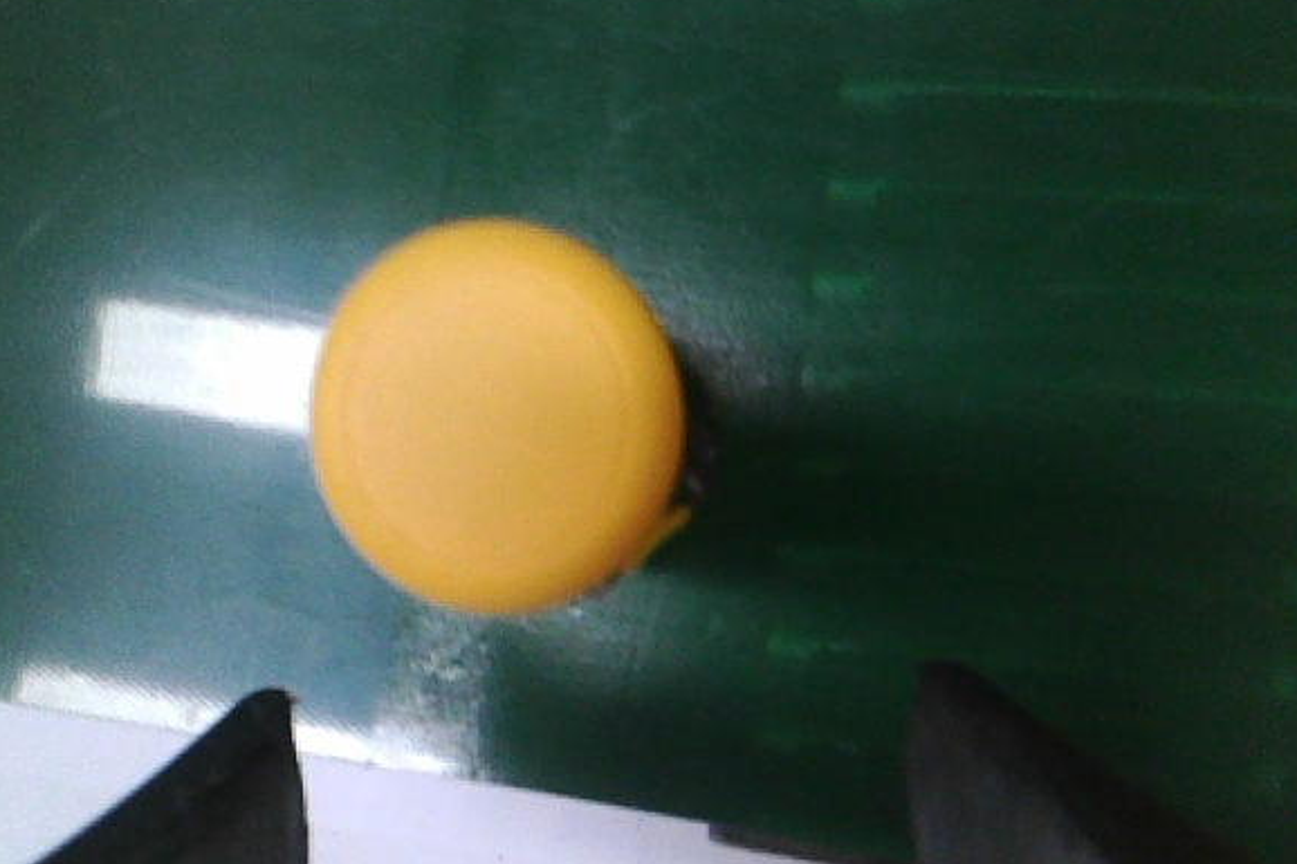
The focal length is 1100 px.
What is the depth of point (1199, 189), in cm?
17.3
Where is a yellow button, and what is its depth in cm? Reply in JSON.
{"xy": [499, 418], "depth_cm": 10.3}
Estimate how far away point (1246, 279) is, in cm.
17.3
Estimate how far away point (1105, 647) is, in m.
0.17
